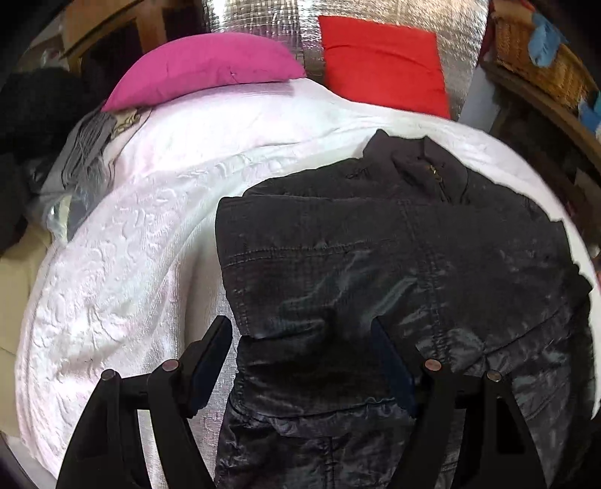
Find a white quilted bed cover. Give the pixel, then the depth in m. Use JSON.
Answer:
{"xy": [124, 271], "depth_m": 0.214}

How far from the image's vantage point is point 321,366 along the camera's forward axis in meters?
0.123

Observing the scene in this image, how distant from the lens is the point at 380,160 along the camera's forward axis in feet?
0.871

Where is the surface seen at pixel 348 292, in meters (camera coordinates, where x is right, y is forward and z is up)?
(0.029, 0.136, -0.020)

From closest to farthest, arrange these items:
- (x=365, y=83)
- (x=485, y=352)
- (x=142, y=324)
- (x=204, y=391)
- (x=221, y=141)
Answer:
(x=204, y=391) → (x=485, y=352) → (x=142, y=324) → (x=221, y=141) → (x=365, y=83)

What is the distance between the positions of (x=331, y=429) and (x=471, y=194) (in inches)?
12.14

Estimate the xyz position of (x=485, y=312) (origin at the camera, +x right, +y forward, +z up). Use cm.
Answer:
(12.6, 11.5, -3.7)

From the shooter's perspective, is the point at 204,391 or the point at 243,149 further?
the point at 243,149

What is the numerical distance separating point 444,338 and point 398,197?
0.540ft

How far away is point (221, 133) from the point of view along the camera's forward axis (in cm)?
33.8

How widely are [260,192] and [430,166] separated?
0.228 meters

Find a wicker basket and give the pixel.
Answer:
(564,78)

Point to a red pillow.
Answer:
(382, 60)

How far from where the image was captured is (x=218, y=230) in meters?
0.180

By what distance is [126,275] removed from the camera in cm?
20.9

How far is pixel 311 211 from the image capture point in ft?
0.561

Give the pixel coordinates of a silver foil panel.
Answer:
[262,18]

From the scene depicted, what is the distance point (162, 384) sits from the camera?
0.197 feet

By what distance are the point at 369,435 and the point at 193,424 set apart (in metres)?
0.131

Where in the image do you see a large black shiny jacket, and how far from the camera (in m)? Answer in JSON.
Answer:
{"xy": [394, 271], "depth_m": 0.139}

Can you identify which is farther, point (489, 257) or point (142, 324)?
point (142, 324)

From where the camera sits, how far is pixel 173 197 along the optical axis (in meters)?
0.277

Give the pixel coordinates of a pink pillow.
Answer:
(203, 67)
